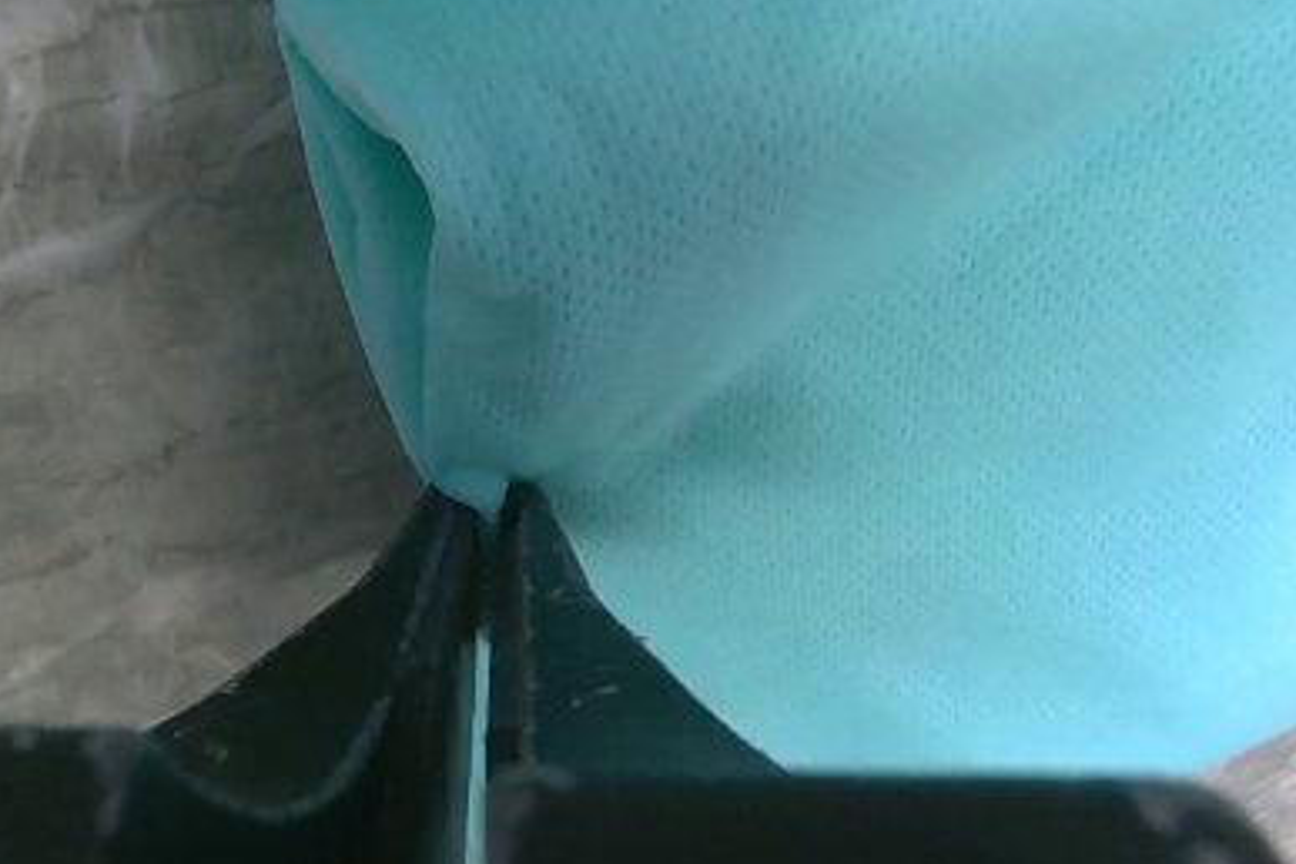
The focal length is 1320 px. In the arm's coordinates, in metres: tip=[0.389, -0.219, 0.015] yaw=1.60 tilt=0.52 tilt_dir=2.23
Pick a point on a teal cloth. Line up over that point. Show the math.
Teal cloth: pixel (956, 45)
Going straight down, the gripper lands at: (477, 489)
Error right in the image: about 0.032 m
Error up in the image: about 0.059 m
Image right, in the arm's axes = (cos(yaw), sin(yaw)) = (cos(1.60), sin(1.60)) = (-0.029, 1.000)
Image up, in the arm's axes = (-sin(yaw), cos(yaw)) = (-1.000, -0.029)
Move = error right * image right + error up * image up = 0.032 * (-0.029, 1.000) + 0.059 * (-1.000, -0.029) = (-0.060, 0.030) m
New position = tip + move = (0.389, -0.219) + (-0.060, 0.030) = (0.329, -0.189) m
Length of the move = sqrt((-0.060)^2 + 0.030^2) = 0.067 m
Already lined up (within 0.02 m)? 0.067 >= 0.02, so no
